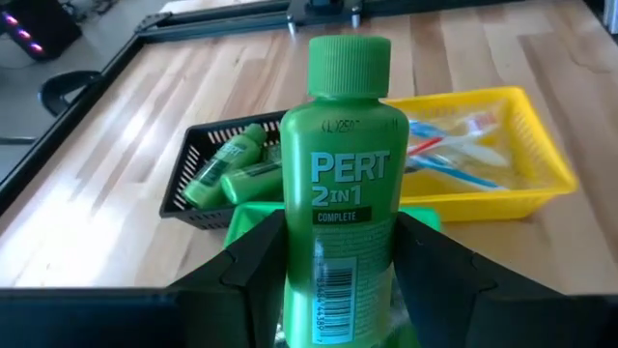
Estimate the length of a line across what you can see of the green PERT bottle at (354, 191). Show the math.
Physical size: about 3.3 cm
Edge pixels: (284, 191), (399, 191)
Size in pixels = 399 - 284 = 115 px
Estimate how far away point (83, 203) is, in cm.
37.4
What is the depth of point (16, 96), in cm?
258.1
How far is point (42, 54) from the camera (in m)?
2.868
